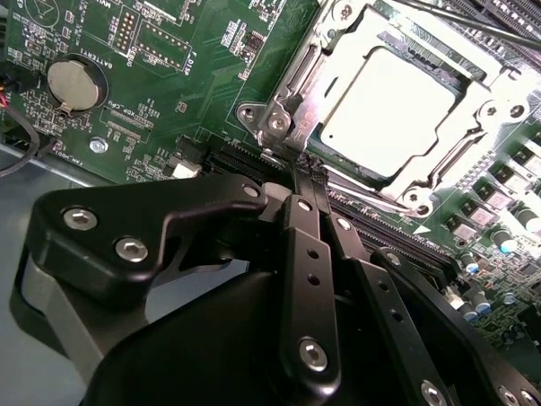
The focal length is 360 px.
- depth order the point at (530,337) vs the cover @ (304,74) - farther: point at (530,337)
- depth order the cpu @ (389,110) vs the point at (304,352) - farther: cpu @ (389,110)
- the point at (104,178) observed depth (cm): 17.1
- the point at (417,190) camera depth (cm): 15.6
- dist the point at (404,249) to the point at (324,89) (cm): 9.4
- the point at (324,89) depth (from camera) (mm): 135
